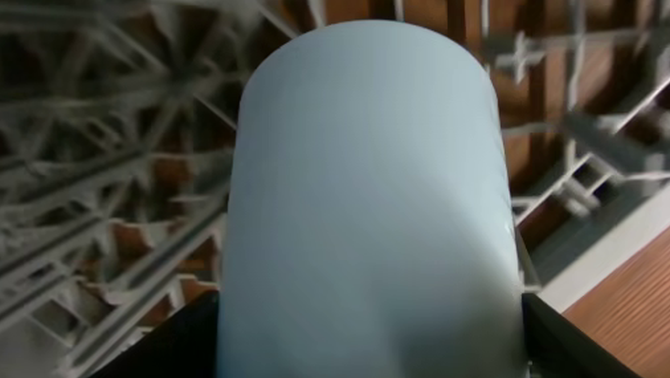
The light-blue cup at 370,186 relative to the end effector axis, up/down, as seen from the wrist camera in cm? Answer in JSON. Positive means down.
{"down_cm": -3}
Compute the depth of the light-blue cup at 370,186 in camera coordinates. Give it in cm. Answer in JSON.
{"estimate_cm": 8}
